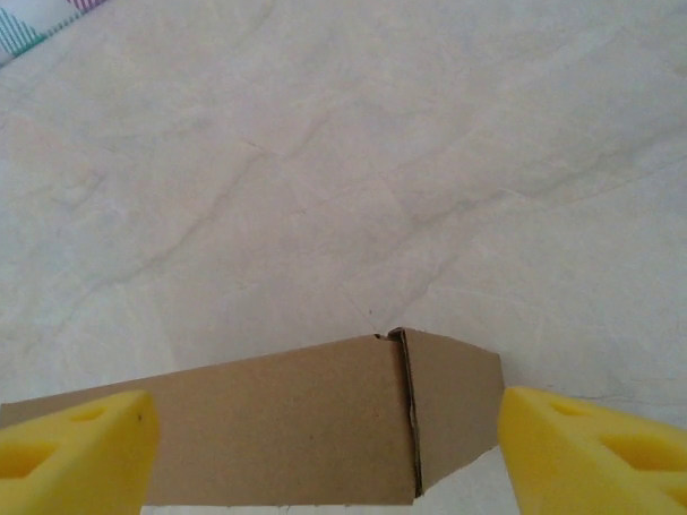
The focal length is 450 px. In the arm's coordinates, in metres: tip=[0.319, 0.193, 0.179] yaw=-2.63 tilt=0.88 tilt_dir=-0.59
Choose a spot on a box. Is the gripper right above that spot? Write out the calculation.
Box: pixel (366, 419)
Going straight down, the gripper lands at: (376, 406)
Gap right in the picture ≈ -0.003 m
Gap up in the picture ≈ -0.003 m
Picture right, in the arm's axes = (cos(yaw), sin(yaw)) = (cos(-2.63), sin(-2.63)) = (-0.872, -0.490)
Picture up, in the arm's axes = (-sin(yaw), cos(yaw)) = (0.490, -0.872)
Move = gap right × picture right + gap up × picture up = -0.003 × (-0.872, -0.490) + (-0.003) × (0.490, -0.872) = (0.001, 0.004) m
Target = tip + move = (0.319, 0.193) + (0.001, 0.004) = (0.320, 0.197) m
Length of the move = √(0.001² + 0.004²) = 0.004 m
Lined up (within 0.02 m)? 0.004 < 0.02, so yes
